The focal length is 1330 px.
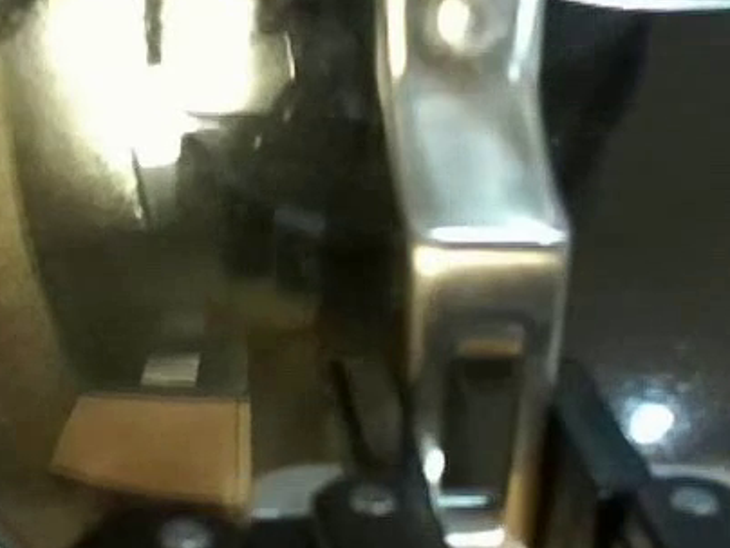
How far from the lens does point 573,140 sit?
0.617ft

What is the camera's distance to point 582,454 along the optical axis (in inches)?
5.83

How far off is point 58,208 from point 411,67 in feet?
0.177

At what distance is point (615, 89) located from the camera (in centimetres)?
18.6

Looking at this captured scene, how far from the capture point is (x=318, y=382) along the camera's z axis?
7.39 inches

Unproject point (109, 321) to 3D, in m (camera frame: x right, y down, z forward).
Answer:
(-0.037, 0.007, 0.187)

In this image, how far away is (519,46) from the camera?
0.163 m

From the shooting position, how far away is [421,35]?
0.164 m

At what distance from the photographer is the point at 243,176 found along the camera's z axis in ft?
0.598

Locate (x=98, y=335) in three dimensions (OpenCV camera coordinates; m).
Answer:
(-0.038, 0.009, 0.187)

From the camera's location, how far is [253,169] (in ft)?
0.597

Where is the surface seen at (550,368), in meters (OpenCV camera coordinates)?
(0.020, 0.011, 0.151)

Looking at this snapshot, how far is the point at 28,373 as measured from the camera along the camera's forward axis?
0.186m
